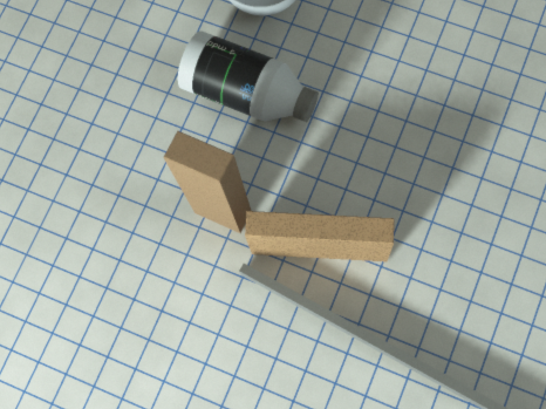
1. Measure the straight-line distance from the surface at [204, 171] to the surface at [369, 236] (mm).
155mm
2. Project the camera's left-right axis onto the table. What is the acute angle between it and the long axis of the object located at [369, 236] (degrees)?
4 deg
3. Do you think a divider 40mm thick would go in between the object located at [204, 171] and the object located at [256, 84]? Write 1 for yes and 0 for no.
1
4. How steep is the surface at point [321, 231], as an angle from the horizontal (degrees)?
0 deg
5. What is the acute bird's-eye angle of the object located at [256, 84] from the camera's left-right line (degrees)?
24 deg
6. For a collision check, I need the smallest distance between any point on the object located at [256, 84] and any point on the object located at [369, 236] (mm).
100mm
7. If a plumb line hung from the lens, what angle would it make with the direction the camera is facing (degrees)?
17 deg
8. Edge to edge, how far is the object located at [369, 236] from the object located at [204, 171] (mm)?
10mm
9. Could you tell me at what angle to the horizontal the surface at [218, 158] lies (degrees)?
0 deg
